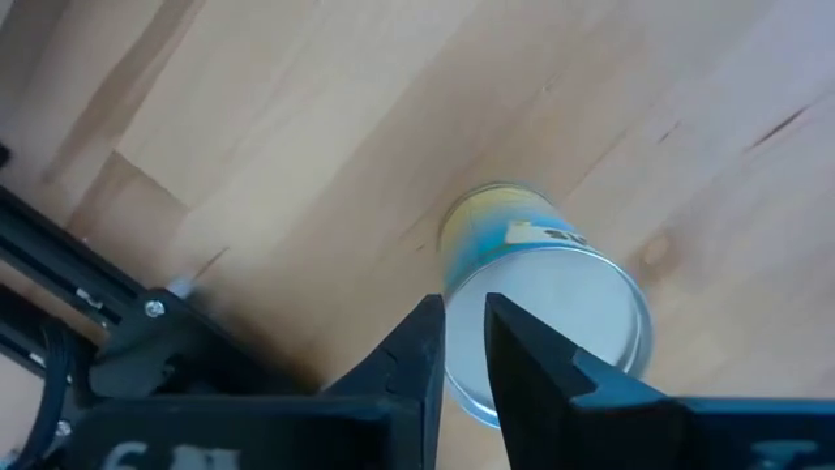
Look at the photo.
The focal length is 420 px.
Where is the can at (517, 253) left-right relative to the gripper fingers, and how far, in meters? Right by 0.019 meters.
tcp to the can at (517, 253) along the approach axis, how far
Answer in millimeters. 21 millimeters.
